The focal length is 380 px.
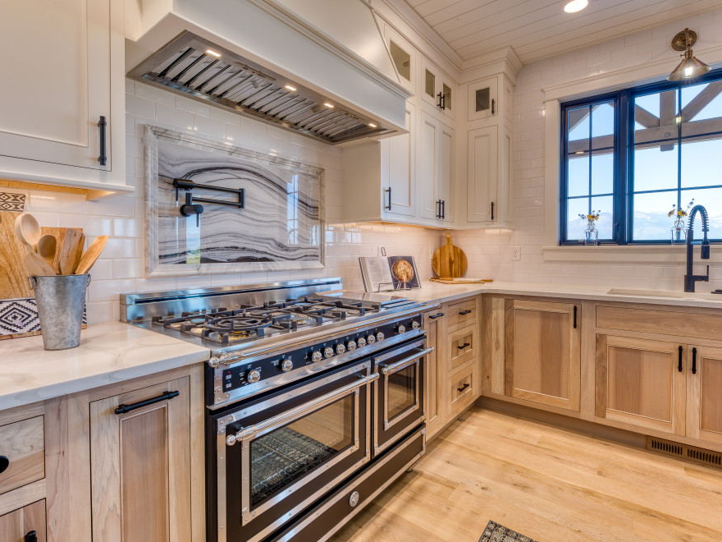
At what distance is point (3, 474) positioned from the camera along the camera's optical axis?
0.78 metres

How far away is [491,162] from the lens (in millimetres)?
3203

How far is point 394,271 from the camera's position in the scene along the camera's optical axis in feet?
8.94

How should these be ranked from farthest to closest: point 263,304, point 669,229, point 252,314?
point 669,229
point 263,304
point 252,314

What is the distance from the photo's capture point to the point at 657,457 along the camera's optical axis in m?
2.39

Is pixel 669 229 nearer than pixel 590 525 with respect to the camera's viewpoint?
No

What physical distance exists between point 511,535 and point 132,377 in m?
1.68

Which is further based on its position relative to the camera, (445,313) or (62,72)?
(445,313)

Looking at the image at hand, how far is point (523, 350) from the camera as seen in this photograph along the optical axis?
278cm

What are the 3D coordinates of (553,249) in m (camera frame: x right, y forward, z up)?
(1.61, 3.23, 0.18)

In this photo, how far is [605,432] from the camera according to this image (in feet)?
8.49

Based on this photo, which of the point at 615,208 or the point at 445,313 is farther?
the point at 615,208

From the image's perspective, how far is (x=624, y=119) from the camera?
10.0 ft

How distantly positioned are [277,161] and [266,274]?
0.64 metres

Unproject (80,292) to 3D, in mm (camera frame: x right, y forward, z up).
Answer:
(-828, 1088, -64)

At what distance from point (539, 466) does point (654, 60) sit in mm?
2964

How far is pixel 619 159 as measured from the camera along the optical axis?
3.05 m

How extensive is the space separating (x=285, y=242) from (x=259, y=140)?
1.88 feet

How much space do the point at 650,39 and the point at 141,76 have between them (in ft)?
11.3

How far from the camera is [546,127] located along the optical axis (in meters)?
3.28

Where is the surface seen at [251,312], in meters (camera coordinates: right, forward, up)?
(-0.50, 1.71, -0.19)

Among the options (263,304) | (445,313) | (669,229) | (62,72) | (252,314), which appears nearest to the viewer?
(62,72)

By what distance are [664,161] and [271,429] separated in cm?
333
